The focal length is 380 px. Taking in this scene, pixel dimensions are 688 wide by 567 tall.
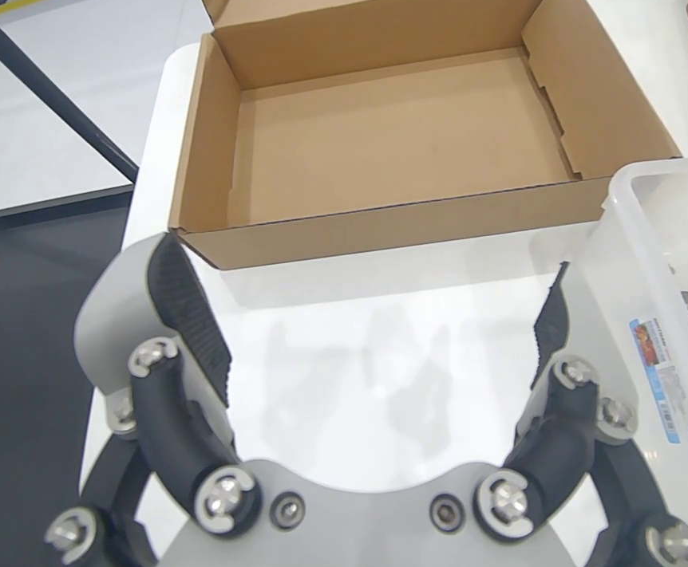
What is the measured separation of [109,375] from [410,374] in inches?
7.77

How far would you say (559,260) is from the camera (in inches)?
10.72

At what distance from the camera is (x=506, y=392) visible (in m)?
0.247

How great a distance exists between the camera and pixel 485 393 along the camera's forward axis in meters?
0.248

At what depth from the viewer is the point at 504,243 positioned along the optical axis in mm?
281

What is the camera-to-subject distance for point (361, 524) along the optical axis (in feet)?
0.212

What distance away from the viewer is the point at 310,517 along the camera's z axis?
66mm

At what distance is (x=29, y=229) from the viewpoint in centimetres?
55.8

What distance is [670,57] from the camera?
0.323m

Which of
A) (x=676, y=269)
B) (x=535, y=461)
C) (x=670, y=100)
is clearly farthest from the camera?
(x=670, y=100)

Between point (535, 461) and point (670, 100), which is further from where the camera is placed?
point (670, 100)

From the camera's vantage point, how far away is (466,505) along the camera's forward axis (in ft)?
0.212

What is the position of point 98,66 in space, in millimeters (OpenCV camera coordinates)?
(-822, -720, 1182)

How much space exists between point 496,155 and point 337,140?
0.138m

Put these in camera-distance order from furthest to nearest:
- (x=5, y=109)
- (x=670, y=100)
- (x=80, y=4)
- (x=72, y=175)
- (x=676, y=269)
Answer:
(x=80, y=4) → (x=5, y=109) → (x=72, y=175) → (x=670, y=100) → (x=676, y=269)

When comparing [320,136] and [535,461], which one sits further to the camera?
[320,136]

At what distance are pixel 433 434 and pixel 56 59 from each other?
1.713 meters

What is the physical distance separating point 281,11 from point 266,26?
0.81 inches

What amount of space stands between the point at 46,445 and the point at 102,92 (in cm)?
113.2

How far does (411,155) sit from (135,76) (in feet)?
3.998

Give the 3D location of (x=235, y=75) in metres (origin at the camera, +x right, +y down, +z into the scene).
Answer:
(-0.104, -0.199, 0.347)

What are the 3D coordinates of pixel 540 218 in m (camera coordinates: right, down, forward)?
(0.139, -0.046, 0.265)
